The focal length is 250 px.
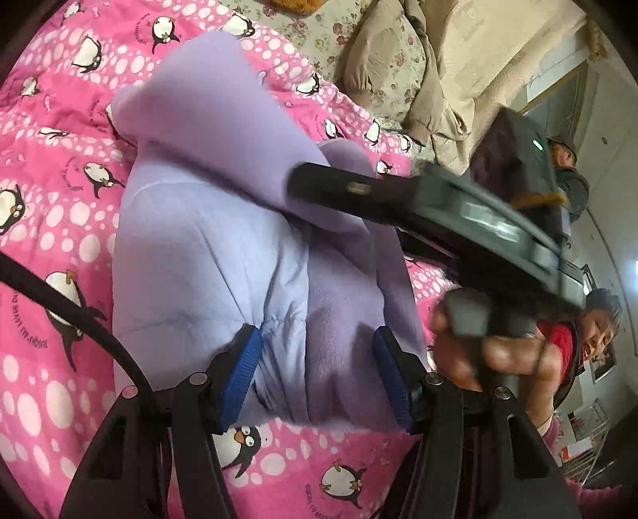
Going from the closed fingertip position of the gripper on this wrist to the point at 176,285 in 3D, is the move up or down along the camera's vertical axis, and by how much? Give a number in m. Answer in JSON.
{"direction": "up", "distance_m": 0.027}

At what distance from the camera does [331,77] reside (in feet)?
1.20

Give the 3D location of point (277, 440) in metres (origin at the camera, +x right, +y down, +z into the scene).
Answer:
(-0.027, 0.111, 0.130)

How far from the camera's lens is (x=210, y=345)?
3.67 inches

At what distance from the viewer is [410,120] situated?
1.726 feet

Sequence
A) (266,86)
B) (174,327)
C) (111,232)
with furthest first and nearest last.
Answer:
(266,86) > (111,232) > (174,327)

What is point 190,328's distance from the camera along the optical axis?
9.3 centimetres

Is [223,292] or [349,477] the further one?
[349,477]

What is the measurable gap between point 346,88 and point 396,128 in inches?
8.85

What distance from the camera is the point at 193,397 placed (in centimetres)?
6.0

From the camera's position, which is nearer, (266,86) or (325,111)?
(266,86)

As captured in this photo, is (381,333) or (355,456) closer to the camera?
(381,333)

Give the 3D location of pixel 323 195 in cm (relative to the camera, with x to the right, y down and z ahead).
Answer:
(0.2, -3.0, 9.7)

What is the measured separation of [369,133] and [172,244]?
0.44 m

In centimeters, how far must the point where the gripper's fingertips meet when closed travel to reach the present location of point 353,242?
5.4

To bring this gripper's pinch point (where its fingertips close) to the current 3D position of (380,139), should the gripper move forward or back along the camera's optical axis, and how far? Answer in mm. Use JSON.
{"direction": "forward", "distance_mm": 360}

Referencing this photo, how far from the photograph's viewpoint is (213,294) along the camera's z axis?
0.333 ft

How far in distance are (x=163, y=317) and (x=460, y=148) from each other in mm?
954

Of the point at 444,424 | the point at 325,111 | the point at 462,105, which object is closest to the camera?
the point at 444,424

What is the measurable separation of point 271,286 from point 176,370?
0.06m

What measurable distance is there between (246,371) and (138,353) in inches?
2.08

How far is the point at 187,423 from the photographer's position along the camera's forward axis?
1.96 inches

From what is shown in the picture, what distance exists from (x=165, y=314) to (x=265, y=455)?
0.340 ft

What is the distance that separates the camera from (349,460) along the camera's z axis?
6.16 inches

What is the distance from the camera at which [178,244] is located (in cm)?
10.0

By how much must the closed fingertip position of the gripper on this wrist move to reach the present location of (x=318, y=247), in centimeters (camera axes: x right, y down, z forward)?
(0.0, -4.7, 1.4)

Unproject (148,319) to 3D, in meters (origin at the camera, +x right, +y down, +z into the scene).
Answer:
(-0.078, 0.023, 0.091)
